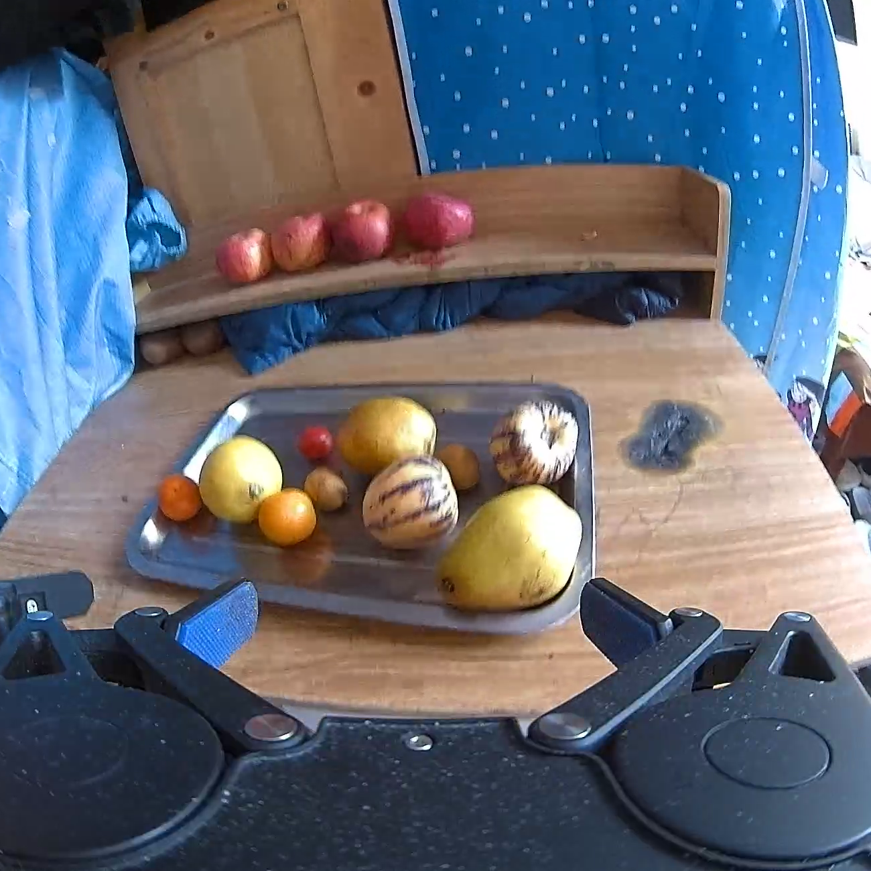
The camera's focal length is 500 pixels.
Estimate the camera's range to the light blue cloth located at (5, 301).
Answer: It's roughly 37.0 centimeters from the lens.
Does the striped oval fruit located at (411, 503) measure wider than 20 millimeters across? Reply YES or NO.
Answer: YES
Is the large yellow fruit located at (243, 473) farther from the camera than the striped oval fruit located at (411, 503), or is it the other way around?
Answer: The large yellow fruit is deeper.
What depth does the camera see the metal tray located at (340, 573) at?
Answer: Close to 28.5 centimeters.
